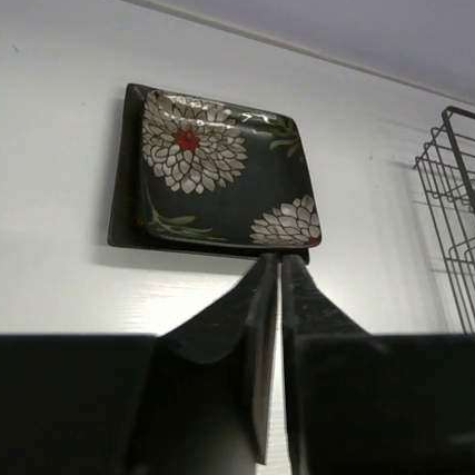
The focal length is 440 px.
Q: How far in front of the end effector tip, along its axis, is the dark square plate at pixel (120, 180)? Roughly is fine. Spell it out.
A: Twenty centimetres.
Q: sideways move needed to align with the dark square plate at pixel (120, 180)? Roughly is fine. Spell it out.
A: Sixteen centimetres to the left.
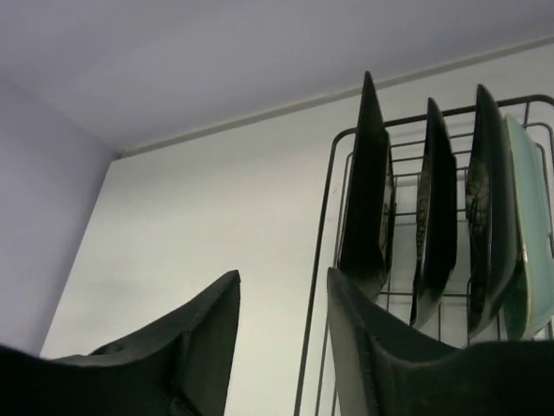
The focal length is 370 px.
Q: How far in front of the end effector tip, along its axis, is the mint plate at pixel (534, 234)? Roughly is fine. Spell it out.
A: Nine centimetres.
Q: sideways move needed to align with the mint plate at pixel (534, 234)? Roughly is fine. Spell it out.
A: Eighteen centimetres to the right.
